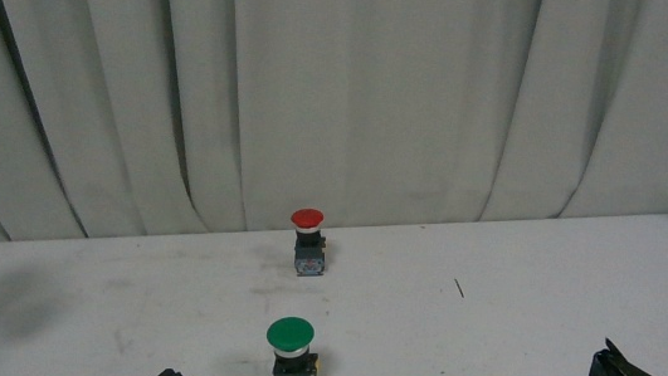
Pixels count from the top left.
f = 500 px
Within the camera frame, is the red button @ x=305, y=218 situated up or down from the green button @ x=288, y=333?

up

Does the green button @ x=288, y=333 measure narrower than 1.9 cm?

no

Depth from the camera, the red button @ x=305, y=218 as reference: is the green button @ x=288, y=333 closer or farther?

closer

